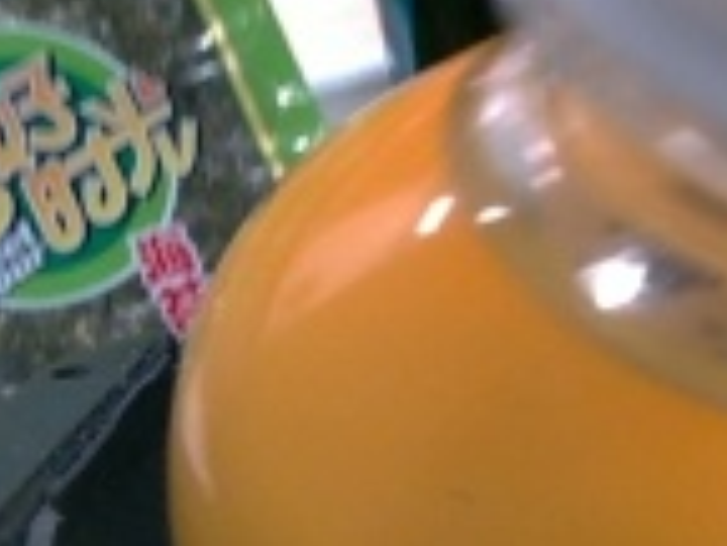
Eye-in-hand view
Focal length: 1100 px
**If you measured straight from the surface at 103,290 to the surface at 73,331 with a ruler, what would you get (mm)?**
About 9 mm.

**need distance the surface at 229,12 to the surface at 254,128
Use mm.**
Around 23 mm.

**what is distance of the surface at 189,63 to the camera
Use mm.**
The camera is 210 mm from the surface at 189,63.

